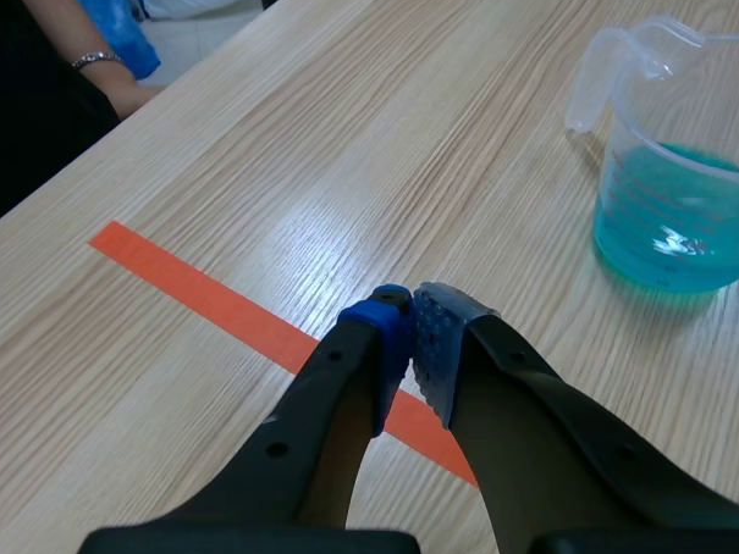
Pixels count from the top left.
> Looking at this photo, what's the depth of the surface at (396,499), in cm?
19.7 cm
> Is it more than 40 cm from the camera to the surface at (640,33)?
no
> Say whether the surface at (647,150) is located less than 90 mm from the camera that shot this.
no
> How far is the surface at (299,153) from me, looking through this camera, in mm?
310 mm
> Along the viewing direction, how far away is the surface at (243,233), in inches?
10.9 in
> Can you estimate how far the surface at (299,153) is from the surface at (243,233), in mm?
69 mm
